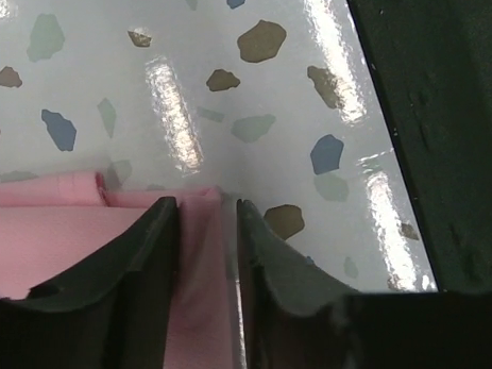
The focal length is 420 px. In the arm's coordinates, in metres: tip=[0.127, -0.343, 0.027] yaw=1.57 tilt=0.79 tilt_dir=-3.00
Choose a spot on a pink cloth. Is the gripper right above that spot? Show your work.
Pink cloth: pixel (7, 236)
Spot straight below the gripper: (211, 200)
Offset right in the image ≈ -0.077 m
Offset up in the image ≈ -0.013 m
Image right, in the arm's axes = (cos(yaw), sin(yaw)) = (cos(1.57), sin(1.57)) = (0.001, 1.000)
Image up, in the arm's axes = (-sin(yaw), cos(yaw)) = (-1.000, 0.001)
Move = offset right · image right + offset up · image up = -0.077 · (0.001, 1.000) + (-0.013) · (-1.000, 0.001) = (0.013, -0.077) m
Target = tip + move = (0.127, -0.343) + (0.013, -0.077) = (0.140, -0.420) m
Length of the move = √(0.013² + (-0.077)²) = 0.078 m
Lined up (within 0.02 m)? 0.078 ≥ 0.02, so no
